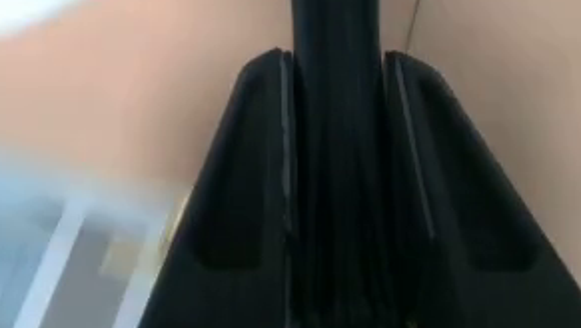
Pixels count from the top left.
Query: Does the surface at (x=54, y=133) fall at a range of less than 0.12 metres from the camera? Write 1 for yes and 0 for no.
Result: 0
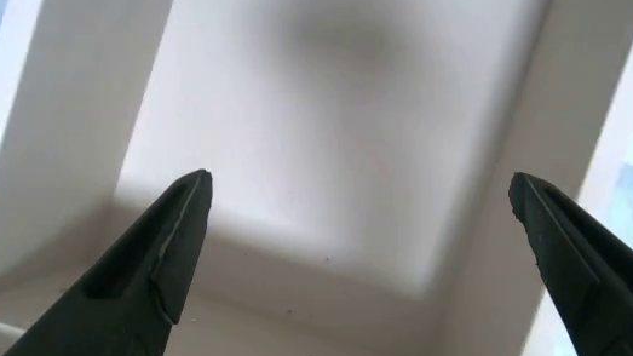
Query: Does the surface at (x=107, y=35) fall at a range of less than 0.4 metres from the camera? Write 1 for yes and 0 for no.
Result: 1
